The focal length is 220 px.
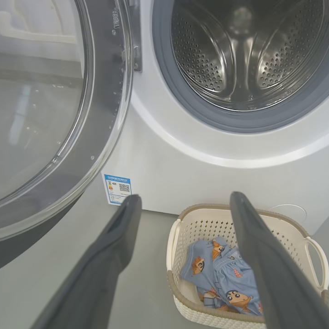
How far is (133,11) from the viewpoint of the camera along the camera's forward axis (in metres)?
0.328

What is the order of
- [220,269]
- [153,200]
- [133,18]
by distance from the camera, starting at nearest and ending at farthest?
1. [133,18]
2. [220,269]
3. [153,200]

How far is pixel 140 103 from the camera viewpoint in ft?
1.400

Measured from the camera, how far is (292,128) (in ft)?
1.309

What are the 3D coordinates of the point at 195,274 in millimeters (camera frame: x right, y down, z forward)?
(65, 228, 468)

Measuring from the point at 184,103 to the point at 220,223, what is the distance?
0.935 ft

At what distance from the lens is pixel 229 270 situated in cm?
41.1

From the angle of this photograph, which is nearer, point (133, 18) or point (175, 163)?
point (133, 18)

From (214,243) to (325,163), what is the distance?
285 mm

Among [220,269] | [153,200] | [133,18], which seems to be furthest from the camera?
[153,200]

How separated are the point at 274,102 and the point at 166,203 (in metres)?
0.353

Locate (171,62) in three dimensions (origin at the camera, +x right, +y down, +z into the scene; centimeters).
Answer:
(1.3, -17.2, 37.7)

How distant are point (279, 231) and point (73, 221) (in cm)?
50.7

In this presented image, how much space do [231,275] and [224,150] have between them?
240 millimetres

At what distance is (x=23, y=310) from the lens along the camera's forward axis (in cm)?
46.2

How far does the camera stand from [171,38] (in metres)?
0.351

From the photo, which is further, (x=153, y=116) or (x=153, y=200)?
(x=153, y=200)

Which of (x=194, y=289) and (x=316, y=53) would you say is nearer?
(x=316, y=53)

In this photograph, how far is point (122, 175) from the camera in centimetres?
55.4

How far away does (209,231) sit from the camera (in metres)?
0.532

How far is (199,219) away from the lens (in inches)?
20.06

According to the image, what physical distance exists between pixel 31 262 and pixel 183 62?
1.758ft

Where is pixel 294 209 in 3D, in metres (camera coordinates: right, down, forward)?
(0.311, 0.110, 0.512)
